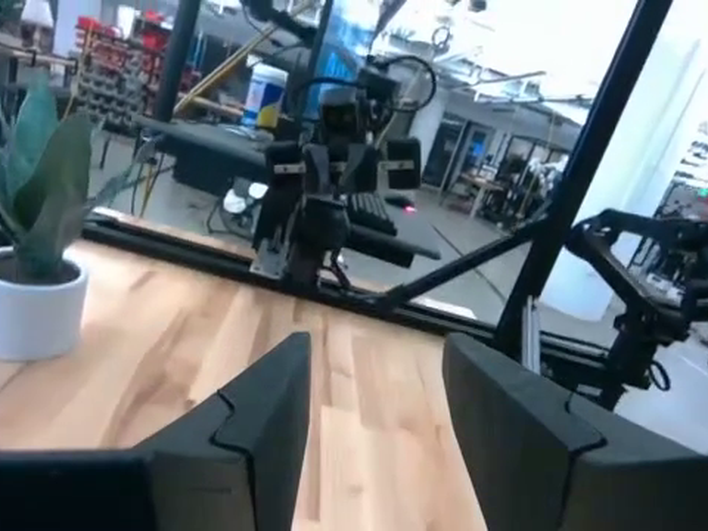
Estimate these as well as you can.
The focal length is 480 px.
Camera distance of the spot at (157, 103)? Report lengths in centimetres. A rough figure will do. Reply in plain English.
The range from the camera to the spot at (157, 103) is 105 cm.

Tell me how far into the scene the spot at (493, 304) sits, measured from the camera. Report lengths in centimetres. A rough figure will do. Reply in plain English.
The range from the camera to the spot at (493, 304) is 78 cm.

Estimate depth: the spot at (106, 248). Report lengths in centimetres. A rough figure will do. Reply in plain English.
The distance between the lens and the spot at (106, 248) is 53 cm.

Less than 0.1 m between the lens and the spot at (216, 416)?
Yes

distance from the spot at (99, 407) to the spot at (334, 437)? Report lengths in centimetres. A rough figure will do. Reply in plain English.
Measured in 3D, the distance from the spot at (99, 407) to the spot at (334, 437) is 18 cm.

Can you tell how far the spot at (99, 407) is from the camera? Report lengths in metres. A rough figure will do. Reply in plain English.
Seen from the camera, the spot at (99, 407) lies at a depth of 0.31 m.

